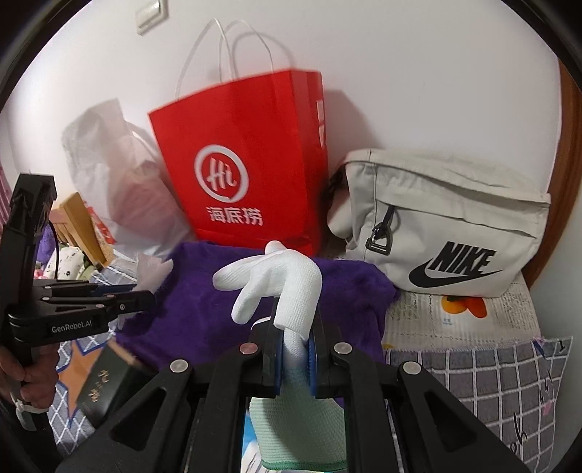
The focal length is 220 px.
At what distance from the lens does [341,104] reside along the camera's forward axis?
28.2 cm

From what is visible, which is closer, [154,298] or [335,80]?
[154,298]

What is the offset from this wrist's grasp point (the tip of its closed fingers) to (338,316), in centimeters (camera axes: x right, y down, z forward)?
(5.1, 4.8, 13.5)

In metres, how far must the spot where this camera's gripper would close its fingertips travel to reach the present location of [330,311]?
0.156

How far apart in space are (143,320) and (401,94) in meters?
0.512

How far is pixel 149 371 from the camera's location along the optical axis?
19.1 centimetres

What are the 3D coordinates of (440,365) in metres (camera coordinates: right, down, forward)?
(0.172, 0.140, 0.199)

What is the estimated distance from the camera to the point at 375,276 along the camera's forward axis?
0.269 meters

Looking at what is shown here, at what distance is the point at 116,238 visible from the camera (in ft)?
1.023

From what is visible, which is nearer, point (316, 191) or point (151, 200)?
point (316, 191)

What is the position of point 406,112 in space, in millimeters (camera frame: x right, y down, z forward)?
(164, -201, 260)

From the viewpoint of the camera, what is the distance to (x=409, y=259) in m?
0.250

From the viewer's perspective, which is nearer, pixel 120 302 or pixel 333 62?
pixel 120 302

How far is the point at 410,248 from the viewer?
0.801 feet

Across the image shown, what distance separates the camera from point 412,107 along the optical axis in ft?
0.823

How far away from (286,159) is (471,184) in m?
0.222

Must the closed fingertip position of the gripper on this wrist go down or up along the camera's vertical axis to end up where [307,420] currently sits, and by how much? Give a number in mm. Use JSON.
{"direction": "down", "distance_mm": 40}

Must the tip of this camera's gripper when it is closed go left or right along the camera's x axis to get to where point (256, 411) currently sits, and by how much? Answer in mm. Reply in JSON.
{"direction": "left", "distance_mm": 20}

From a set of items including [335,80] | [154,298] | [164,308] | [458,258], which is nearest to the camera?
[154,298]

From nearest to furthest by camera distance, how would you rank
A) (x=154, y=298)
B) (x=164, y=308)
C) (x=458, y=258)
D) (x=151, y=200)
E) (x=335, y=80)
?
1. (x=154, y=298)
2. (x=458, y=258)
3. (x=335, y=80)
4. (x=164, y=308)
5. (x=151, y=200)

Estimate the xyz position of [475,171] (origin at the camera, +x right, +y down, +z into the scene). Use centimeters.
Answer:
(23.6, -10.0, 21.2)

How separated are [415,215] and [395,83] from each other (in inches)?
7.85

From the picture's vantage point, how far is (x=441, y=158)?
23.2cm

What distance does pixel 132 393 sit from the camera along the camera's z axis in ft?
0.528

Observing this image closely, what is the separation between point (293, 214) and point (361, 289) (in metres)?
0.128

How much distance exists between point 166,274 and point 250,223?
143mm

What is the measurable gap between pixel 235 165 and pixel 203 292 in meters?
0.195
